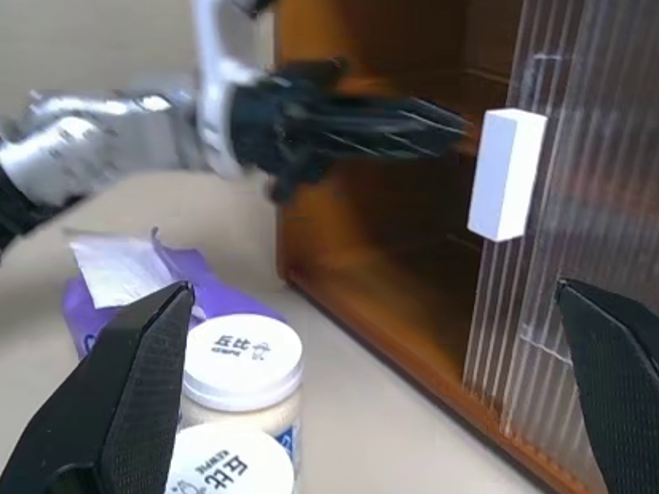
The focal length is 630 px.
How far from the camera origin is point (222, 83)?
0.31m

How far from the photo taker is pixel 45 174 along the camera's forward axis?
33.9cm

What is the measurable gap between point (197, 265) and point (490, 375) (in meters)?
0.20

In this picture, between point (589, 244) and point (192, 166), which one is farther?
point (192, 166)

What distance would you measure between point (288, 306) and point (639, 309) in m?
0.38

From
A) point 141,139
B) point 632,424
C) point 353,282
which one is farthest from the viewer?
point 353,282

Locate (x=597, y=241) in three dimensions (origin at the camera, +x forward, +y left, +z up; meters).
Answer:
(0.254, -0.109, 0.002)

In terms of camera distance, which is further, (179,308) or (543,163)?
(543,163)

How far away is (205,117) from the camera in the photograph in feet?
1.03

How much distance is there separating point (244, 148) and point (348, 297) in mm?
152

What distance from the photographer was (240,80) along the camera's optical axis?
311 mm

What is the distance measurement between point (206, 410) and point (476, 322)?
5.70 inches

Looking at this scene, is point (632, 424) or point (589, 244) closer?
point (632, 424)

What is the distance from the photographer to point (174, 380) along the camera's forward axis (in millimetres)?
98

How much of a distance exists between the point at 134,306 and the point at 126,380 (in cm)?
2.0

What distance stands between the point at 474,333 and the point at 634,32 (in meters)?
0.16

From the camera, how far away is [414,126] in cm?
29.3

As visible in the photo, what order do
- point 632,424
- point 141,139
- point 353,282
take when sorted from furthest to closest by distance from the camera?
point 353,282 > point 141,139 > point 632,424

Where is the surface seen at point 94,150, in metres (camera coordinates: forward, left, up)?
(0.337, 0.126, 0.052)

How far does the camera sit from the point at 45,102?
334mm

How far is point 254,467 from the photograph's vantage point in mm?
204

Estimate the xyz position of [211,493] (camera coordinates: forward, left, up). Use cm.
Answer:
(19.4, 3.7, -7.8)

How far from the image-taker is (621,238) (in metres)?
0.25
